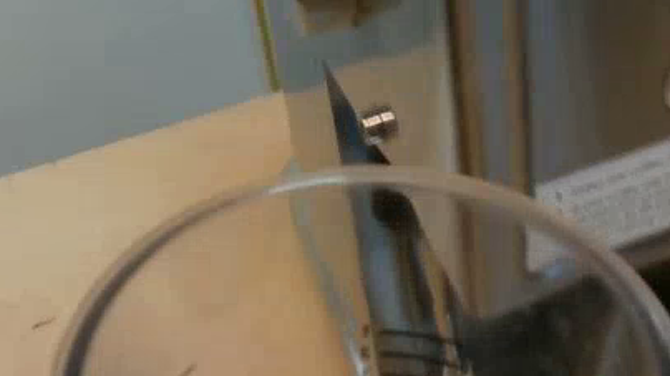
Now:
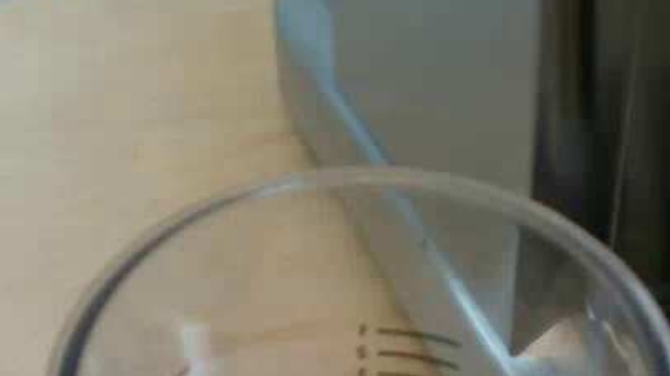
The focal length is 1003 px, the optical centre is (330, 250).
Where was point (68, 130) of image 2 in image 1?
hidden
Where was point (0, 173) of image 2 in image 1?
hidden
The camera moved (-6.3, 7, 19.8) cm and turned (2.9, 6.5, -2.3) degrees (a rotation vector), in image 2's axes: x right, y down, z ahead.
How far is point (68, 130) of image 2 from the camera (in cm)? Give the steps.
In image 1: hidden, so can't triangulate
Estimated depth ≈ 36.7 cm
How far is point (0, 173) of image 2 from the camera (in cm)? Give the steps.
In image 1: hidden, so can't triangulate
Estimated depth ≈ 35.0 cm
